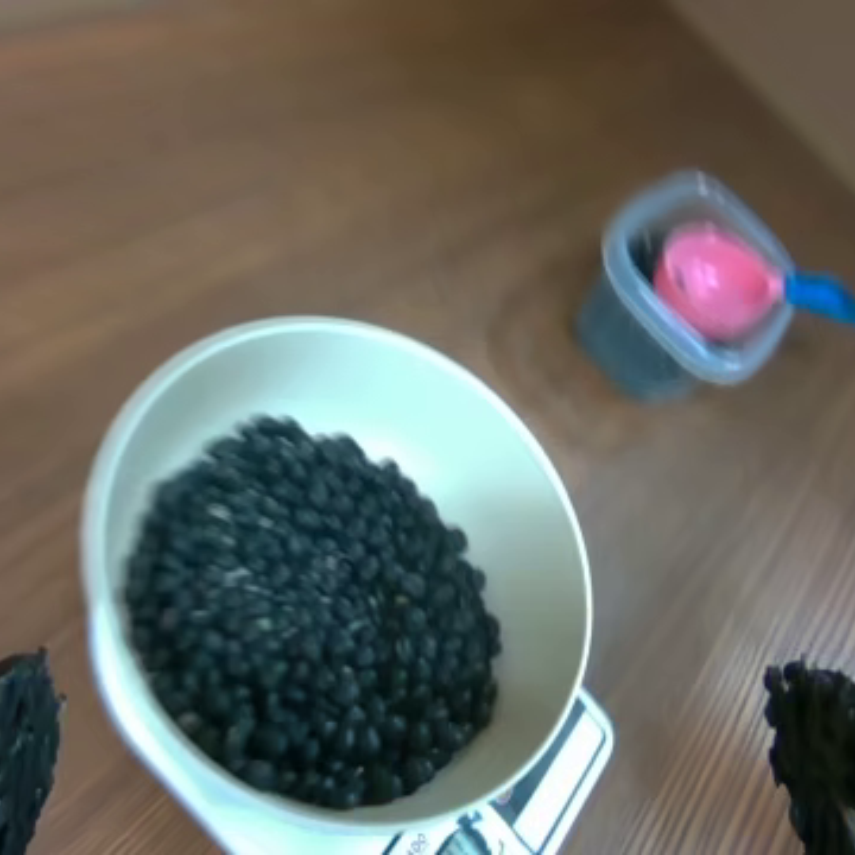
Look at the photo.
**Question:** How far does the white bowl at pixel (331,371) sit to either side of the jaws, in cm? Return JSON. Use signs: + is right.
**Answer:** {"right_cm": -3.8}

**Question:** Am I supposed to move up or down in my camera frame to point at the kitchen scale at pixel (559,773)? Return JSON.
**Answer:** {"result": "down"}

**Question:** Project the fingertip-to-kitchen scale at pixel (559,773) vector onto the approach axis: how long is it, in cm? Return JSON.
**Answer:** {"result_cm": 16.2}

